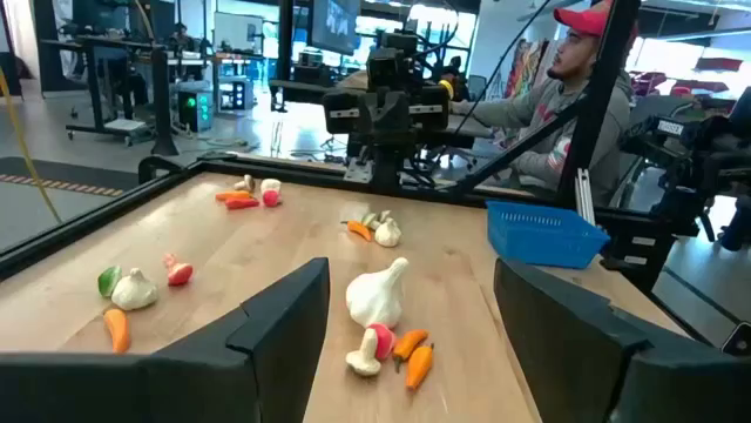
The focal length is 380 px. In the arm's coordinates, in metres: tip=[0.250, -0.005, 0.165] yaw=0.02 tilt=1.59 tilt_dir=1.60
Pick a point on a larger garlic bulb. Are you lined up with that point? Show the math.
Larger garlic bulb: pixel (373, 289)
Spot straight below the gripper: below the picture
Offset right in the picture ≈ -0.001 m
Offset up in the picture ≈ 0.217 m
Picture right, in the arm's axes = (cos(yaw), sin(yaw)) = (cos(0.02), sin(0.02)) = (1.000, 0.020)
Picture up, in the arm's axes = (-sin(yaw), cos(yaw)) = (-0.020, 1.000)
Move = offset right * picture right + offset up * picture up = -0.001 * (1.000, 0.020) + 0.217 * (-0.020, 1.000) = (-0.005, 0.217) m
Goal = tip + move = (0.250, -0.005) + (-0.005, 0.217) = (0.245, 0.212) m
Length of the move = sqrt((-0.005)^2 + 0.217^2) = 0.217 m
Lined up (within 0.02 m)? 0.217 >= 0.02, so no
